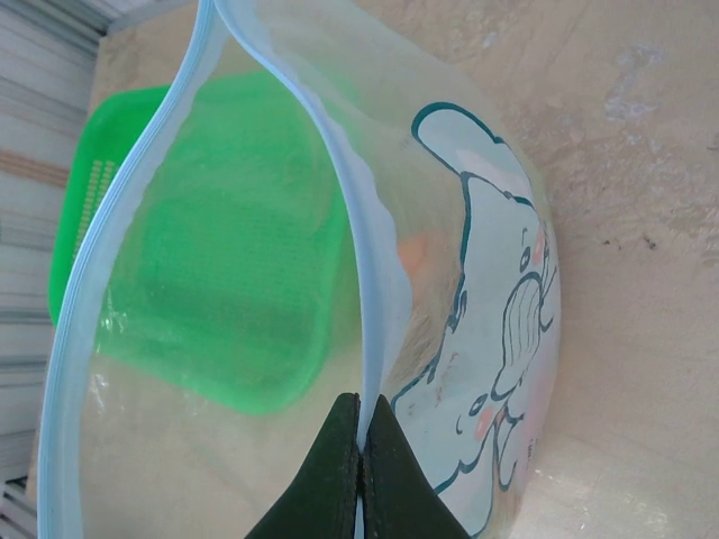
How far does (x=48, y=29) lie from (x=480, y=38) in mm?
688

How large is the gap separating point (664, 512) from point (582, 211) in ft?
0.648

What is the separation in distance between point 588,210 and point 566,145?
2.06 inches

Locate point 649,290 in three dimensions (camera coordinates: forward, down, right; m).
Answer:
(0.288, 0.015, 0.193)

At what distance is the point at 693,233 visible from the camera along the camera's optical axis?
0.921 ft

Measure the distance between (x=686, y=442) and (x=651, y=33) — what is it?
27.5 cm

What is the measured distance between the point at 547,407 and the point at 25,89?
2.680ft

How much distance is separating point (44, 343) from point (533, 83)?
777mm

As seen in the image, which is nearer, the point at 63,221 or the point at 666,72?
the point at 666,72

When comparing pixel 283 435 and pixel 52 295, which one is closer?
pixel 283 435

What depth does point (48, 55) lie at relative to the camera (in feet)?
2.261

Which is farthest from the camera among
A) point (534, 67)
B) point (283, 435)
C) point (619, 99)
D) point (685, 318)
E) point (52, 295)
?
point (52, 295)

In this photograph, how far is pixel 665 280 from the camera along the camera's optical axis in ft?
0.934

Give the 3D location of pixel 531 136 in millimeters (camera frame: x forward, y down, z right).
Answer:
(340, -101, 135)

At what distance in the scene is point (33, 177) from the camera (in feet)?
2.229

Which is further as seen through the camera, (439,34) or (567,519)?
(439,34)

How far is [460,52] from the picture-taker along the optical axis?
38.1 cm

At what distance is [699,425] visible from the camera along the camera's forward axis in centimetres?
26.7

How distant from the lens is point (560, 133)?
0.330 m

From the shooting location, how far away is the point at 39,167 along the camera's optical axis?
68.6cm

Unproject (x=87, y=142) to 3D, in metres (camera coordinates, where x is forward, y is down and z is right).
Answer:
(0.488, -0.139, -0.300)

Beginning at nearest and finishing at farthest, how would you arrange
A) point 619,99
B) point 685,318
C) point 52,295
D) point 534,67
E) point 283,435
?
point 685,318
point 619,99
point 534,67
point 283,435
point 52,295

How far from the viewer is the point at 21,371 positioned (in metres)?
0.676
